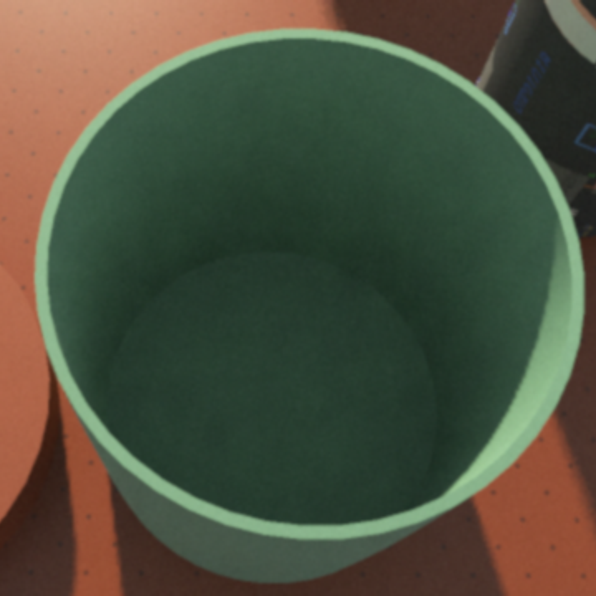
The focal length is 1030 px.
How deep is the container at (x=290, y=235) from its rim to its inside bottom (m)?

0.111

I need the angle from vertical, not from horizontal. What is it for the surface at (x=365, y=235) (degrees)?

2

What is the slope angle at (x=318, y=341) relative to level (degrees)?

0

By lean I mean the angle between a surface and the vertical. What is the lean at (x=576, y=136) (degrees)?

0

